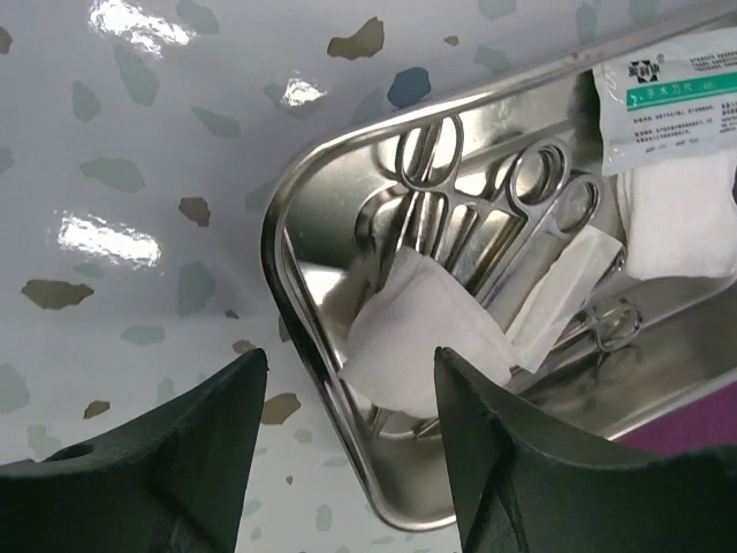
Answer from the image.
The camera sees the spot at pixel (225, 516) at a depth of 10.2 centimetres.
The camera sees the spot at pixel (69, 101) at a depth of 12.5 centimetres.
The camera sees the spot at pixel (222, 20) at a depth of 12.9 centimetres.
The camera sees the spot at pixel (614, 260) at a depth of 20.9 centimetres.
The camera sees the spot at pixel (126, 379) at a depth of 16.3 centimetres.
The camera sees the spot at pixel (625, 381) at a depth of 21.7 centimetres.
